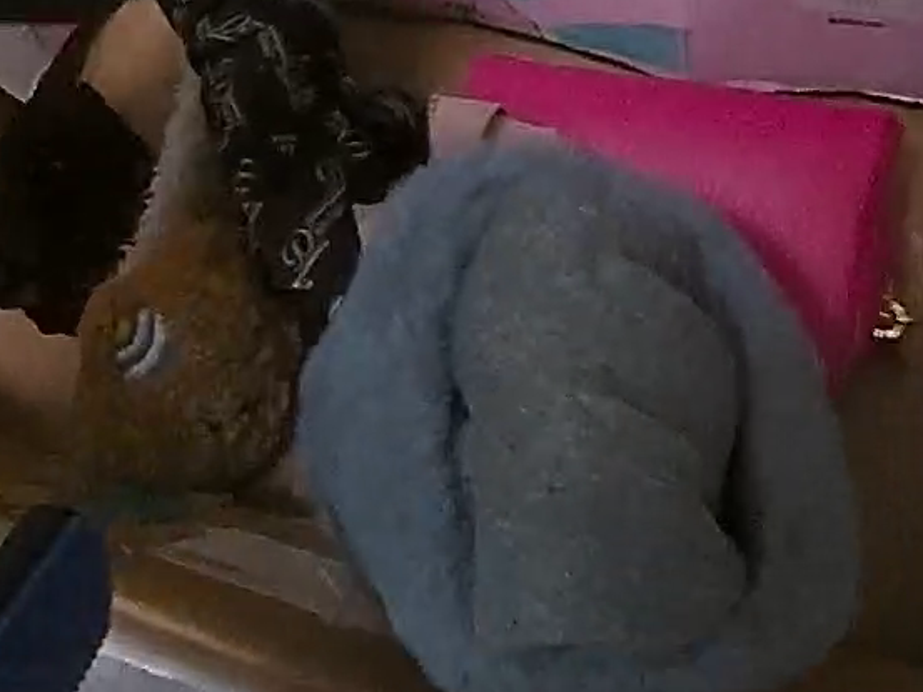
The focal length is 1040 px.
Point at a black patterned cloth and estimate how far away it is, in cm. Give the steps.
Location: (314, 149)
Edges: (219, 150), (380, 90)
Size in the image = √((380 - 219)² + (150 - 90)²) = 172 px
Real size ≈ 3.9 cm
Distance from the camera = focal length × real size / size in the image = 1040 × 3.9 / 172 = 23.6 cm
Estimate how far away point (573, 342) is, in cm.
12.9
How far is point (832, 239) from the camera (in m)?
0.206
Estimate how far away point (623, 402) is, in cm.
12.7
